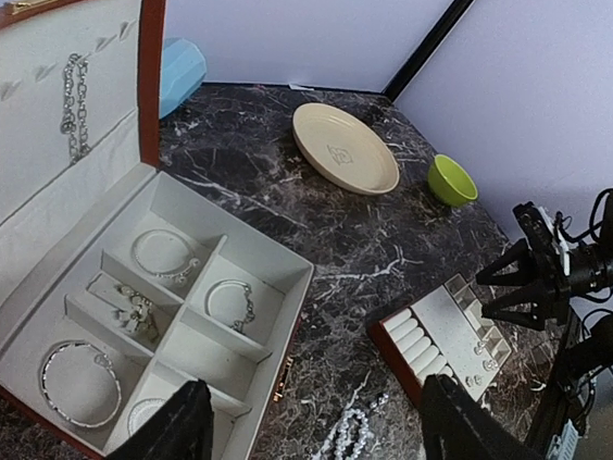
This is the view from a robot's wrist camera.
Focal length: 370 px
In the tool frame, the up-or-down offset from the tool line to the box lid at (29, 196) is 1.4 cm up.
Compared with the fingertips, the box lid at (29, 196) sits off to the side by 17.5 cm to the left.
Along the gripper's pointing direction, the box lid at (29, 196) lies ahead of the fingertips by 10.7 cm.
